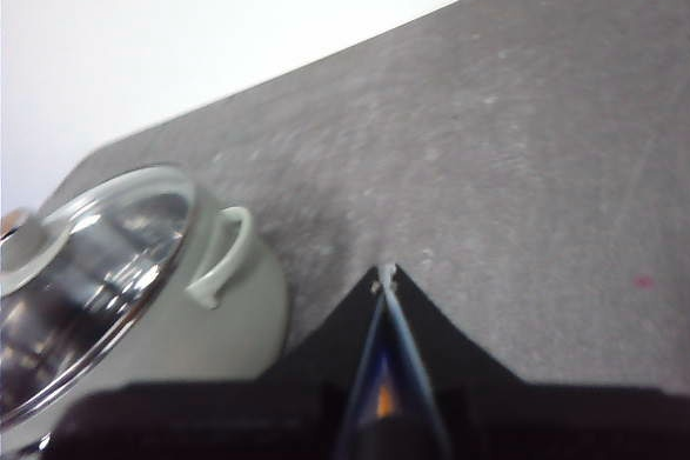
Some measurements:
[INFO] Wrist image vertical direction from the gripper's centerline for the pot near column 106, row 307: Down.
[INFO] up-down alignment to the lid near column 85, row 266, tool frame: Down by 17.1 centimetres.
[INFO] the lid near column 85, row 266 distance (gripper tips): 43.1 centimetres.
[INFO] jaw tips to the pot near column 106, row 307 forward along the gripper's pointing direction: 28.8 centimetres.
